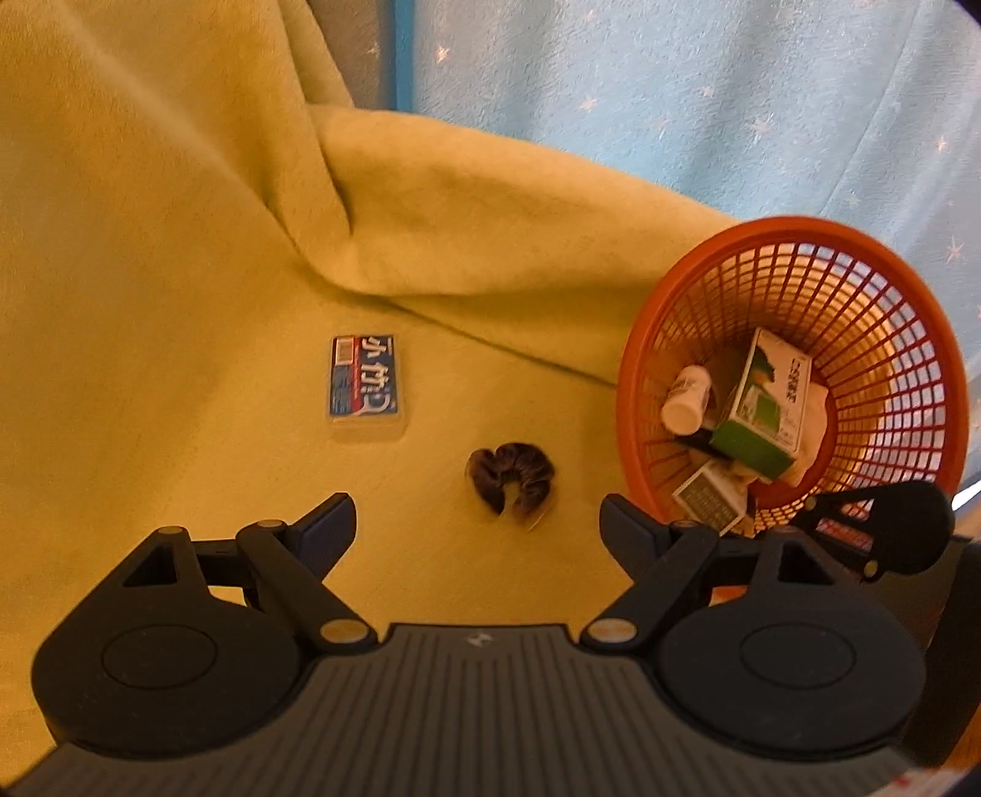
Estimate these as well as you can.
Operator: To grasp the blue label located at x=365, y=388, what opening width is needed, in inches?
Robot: approximately 1.9 in
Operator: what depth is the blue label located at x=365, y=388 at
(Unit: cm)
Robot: approximately 31.2 cm
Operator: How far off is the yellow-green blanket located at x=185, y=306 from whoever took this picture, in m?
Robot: approximately 0.248 m
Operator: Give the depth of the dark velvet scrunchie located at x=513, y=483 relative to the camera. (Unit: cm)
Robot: approximately 31.7 cm
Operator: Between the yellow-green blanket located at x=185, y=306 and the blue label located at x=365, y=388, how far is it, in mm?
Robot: approximately 142 mm
